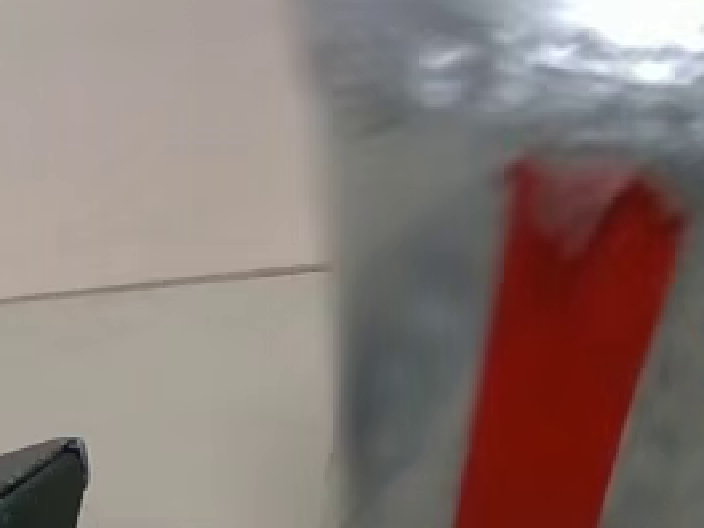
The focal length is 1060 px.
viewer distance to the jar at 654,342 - 6 centimeters
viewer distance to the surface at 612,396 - 7 centimeters
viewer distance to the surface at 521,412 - 7 centimeters
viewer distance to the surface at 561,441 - 7 centimeters
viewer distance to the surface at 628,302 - 6 centimeters
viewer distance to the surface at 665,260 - 6 centimeters
